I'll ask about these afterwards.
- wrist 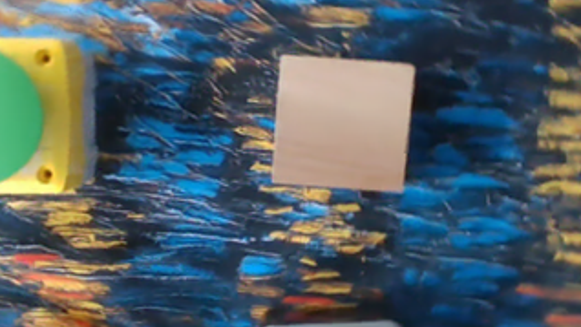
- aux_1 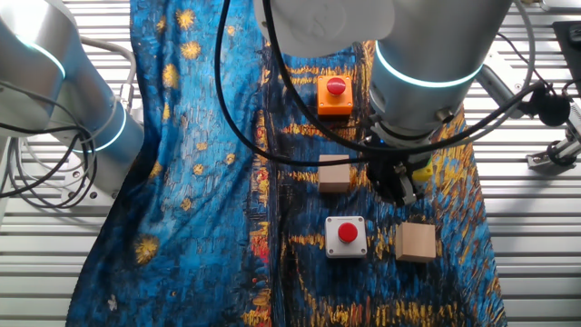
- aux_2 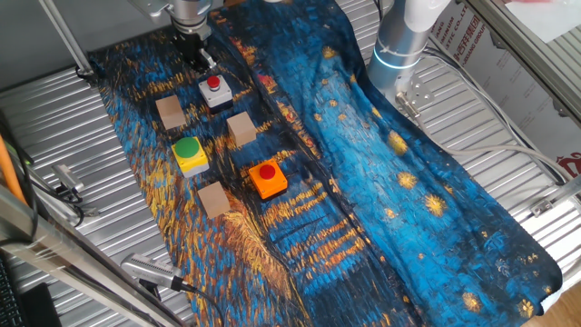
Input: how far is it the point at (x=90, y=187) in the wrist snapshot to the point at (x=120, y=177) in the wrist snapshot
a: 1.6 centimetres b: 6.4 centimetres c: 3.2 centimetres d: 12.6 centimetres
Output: a
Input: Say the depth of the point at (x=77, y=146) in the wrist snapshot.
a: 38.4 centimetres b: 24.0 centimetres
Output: a
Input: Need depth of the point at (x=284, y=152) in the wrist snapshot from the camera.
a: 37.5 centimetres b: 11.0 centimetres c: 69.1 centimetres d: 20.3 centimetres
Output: a
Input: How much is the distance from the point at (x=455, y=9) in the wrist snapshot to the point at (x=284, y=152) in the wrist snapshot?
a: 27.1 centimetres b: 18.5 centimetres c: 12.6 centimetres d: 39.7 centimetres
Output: c
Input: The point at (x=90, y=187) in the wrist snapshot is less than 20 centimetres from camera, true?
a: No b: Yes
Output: a
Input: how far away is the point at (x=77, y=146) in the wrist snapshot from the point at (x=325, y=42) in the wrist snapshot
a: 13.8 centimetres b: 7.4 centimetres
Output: a
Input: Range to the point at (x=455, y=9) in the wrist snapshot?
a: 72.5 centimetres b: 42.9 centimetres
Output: b
